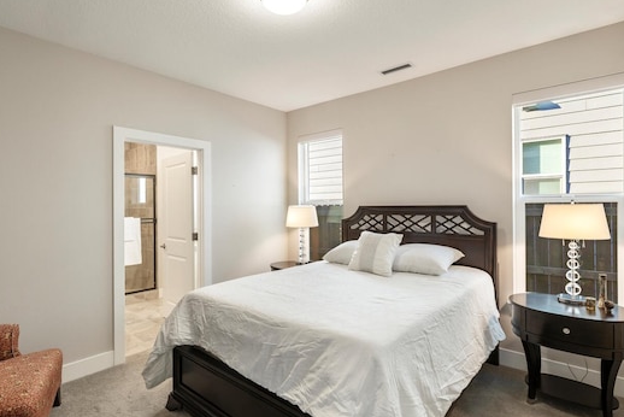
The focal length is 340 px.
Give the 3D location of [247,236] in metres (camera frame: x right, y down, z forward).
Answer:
(-0.81, 0.35, 4.19)

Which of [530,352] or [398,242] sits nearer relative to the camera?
[530,352]

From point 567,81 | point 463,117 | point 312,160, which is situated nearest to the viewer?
point 567,81

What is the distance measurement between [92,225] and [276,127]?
8.49 feet

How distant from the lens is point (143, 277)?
5.52 meters

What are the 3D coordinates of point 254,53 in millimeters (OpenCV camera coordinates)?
(-492, -1318, 2910)

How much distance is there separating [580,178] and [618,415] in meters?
1.65

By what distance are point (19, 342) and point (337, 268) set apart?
2565 millimetres

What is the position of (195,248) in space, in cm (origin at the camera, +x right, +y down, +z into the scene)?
(-135, 47, 387)

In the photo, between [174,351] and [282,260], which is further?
[282,260]

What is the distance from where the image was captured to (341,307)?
6.34 ft

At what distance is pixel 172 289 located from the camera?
14.0 feet

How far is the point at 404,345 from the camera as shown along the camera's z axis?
1.54m

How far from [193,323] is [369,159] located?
102 inches

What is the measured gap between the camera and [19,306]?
2.45 m

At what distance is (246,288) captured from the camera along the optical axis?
2.34m

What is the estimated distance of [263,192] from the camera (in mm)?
4394

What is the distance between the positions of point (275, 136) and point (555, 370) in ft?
12.5

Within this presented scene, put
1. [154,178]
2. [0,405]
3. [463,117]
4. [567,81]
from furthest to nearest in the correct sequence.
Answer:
[154,178] > [463,117] > [567,81] > [0,405]

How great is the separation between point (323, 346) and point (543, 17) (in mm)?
2671

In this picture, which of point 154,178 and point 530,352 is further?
point 154,178

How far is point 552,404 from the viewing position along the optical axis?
2.40 m

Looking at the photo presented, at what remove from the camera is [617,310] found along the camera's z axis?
2.28 m
